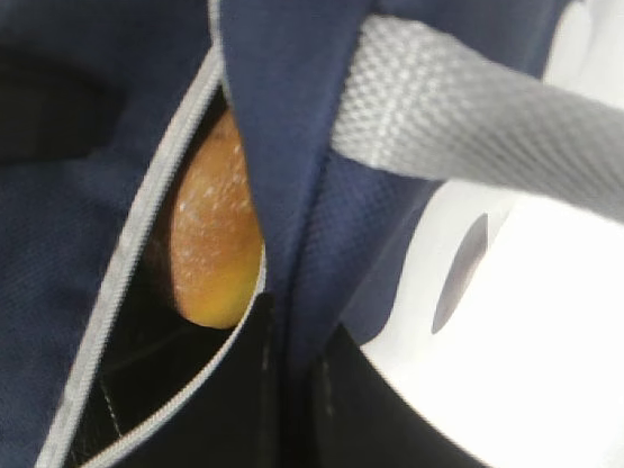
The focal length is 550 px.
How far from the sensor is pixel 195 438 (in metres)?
0.070

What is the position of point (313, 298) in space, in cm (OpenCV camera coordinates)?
(0.0, 1.2, 10.0)

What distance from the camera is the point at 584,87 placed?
29.6cm

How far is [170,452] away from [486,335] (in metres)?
0.274

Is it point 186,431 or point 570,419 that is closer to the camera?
point 186,431

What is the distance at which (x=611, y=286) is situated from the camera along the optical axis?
306 millimetres

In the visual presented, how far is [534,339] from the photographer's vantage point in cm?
31.4

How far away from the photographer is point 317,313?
0.103m

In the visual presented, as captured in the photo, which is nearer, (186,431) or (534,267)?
(186,431)

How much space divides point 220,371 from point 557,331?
0.273 meters

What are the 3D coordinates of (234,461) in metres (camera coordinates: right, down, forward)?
(-0.009, 0.026, 0.064)

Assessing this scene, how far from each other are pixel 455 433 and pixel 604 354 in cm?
9.1

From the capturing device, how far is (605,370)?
12.18 inches

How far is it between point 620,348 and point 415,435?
28.3 centimetres

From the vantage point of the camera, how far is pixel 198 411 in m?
0.076

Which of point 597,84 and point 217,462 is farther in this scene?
point 597,84

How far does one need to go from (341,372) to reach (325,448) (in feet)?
0.063

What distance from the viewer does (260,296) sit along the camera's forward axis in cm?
11.5

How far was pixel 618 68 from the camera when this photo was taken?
0.292 m

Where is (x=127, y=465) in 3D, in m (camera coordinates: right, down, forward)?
(-0.021, 0.026, 0.063)
